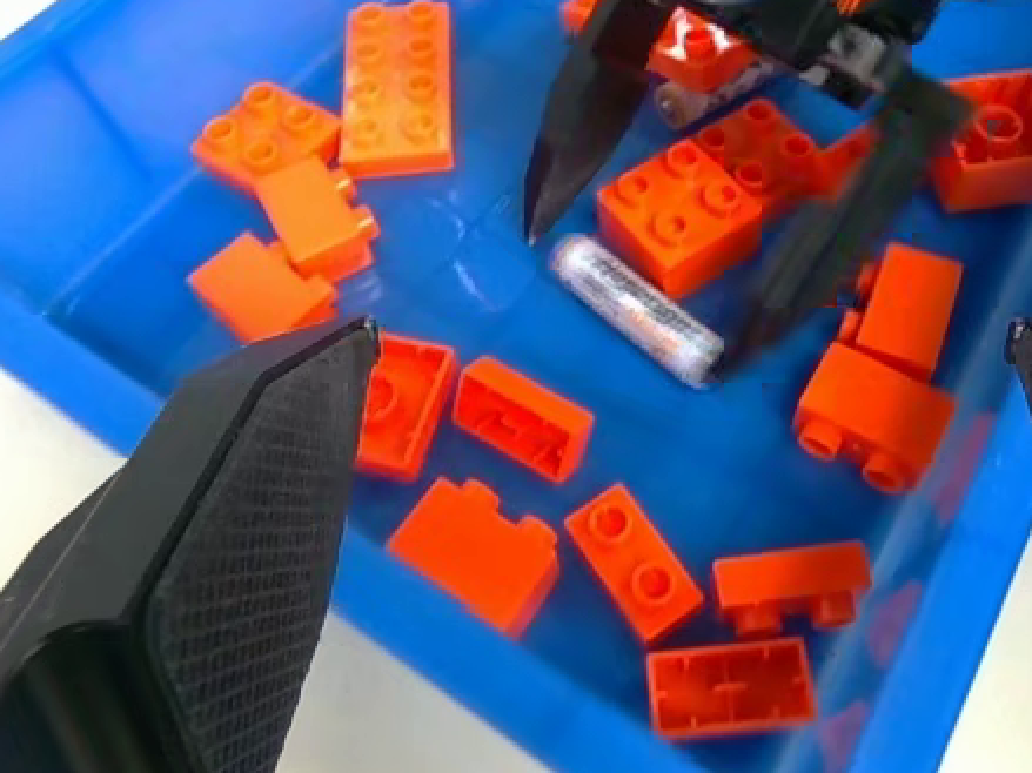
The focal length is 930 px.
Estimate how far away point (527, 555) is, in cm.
18.3
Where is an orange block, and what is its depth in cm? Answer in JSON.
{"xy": [635, 562], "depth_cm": 18.6}
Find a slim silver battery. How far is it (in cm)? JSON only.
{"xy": [581, 264], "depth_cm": 22.5}
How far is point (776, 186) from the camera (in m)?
0.237
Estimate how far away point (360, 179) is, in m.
0.254
